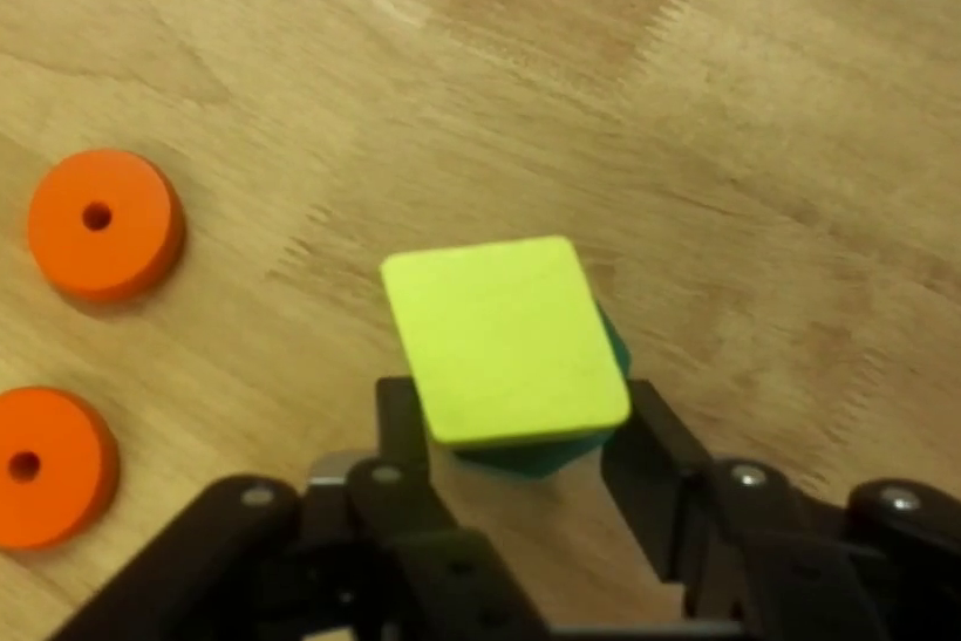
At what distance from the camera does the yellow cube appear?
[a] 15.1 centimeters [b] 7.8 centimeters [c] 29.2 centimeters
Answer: a
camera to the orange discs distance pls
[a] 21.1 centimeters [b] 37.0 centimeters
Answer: a
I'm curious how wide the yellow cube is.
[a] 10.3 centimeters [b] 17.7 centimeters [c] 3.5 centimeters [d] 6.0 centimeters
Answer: c
